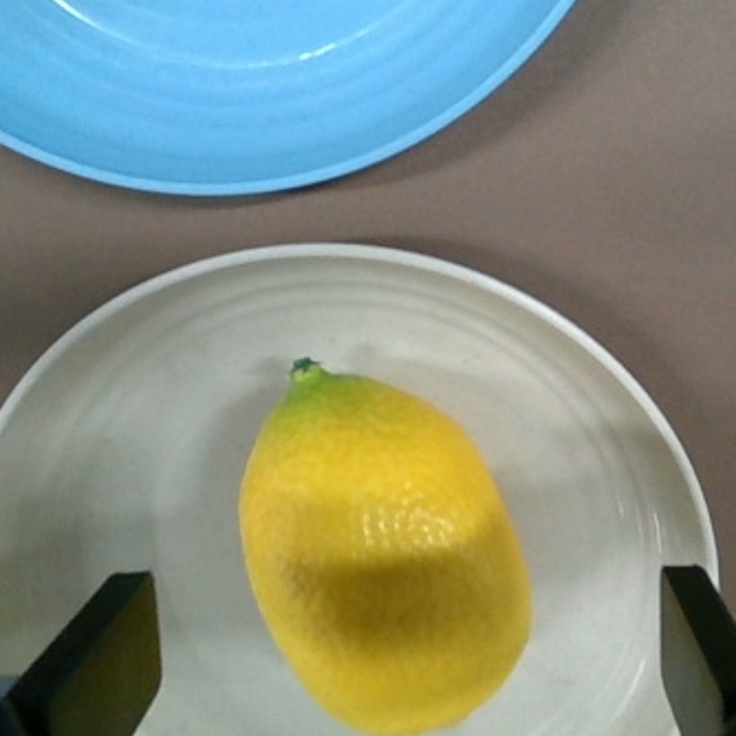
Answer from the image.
[INFO] estimated width of the lemon: 57mm
[INFO] the lemon range from camera: 173mm
[INFO] the lemon len: 85mm
